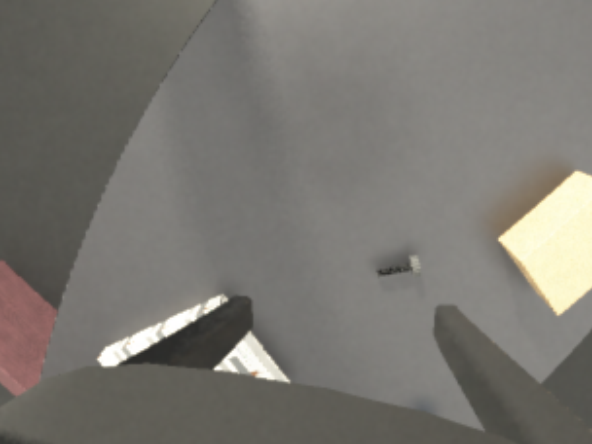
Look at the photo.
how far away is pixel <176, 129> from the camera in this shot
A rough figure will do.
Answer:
roughly 33 cm
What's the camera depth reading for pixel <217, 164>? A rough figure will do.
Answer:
roughly 34 cm
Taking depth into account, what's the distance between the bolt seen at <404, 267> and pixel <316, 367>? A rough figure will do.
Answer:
roughly 14 cm
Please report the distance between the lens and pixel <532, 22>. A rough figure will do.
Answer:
roughly 26 cm
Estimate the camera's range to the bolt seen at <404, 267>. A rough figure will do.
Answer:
roughly 33 cm
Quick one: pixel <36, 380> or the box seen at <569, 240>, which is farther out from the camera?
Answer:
pixel <36, 380>
